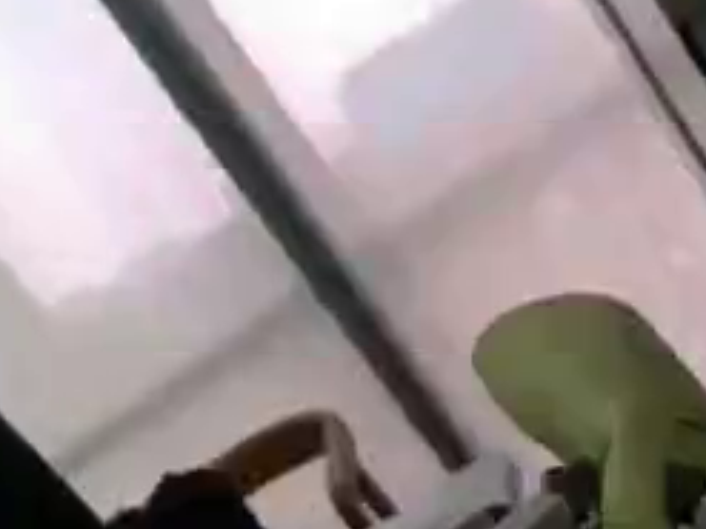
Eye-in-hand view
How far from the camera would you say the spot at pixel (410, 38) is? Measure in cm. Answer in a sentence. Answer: From the viewpoint of this photo, the spot at pixel (410, 38) is 168.5 centimeters away.
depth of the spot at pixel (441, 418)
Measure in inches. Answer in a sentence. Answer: From where the picture was taken, the spot at pixel (441, 418) is about 73.2 inches away.
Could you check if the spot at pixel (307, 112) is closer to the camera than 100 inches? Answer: Yes
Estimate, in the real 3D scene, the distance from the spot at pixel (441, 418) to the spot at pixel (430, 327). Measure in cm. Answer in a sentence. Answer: The segment joining the spot at pixel (441, 418) and the spot at pixel (430, 327) has a length of 18.6 centimeters.
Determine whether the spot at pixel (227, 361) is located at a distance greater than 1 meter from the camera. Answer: Yes
